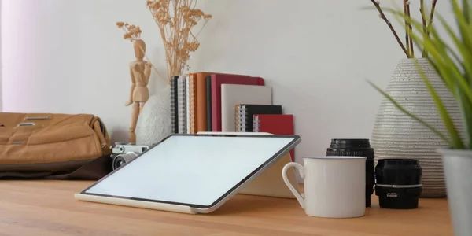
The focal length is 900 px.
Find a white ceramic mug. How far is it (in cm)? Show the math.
Pixel: (331, 186)
Edges: (282, 176), (365, 193)
Size in pixels = √((365 - 282)² + (193 - 176)²) = 85 px
Real size ≈ 11.5 cm
Distance from the camera = focal length · real size / size in pixels = 900 · 11.5 / 85 = 121.8 cm
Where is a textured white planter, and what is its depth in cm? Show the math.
Pixel: (411, 130)
Edges: (407, 60), (423, 197)
Size in pixels = √((423 - 407)² + (197 - 60)²) = 138 px
Real size ≈ 21.7 cm
Distance from the camera = focal length · real size / size in pixels = 900 · 21.7 / 138 = 141.5 cm
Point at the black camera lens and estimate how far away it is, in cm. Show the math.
Pixel: (356, 152)
Edges: (341, 138), (373, 193)
Size in pixels = √((373 - 341)² + (193 - 138)²) = 64 px
Real size ≈ 9.5 cm
Distance from the camera = focal length · real size / size in pixels = 900 · 9.5 / 64 = 133.6 cm
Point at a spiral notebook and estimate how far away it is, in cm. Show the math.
Pixel: (192, 104)
Edges: (192, 74), (192, 133)
Size in pixels = 133 - 74 = 59 px
Real size ≈ 12.1 cm
Distance from the camera = focal length · real size / size in pixels = 900 · 12.1 / 59 = 184.6 cm
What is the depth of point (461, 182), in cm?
93.7
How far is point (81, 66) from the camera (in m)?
2.496
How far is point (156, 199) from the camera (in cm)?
132.4
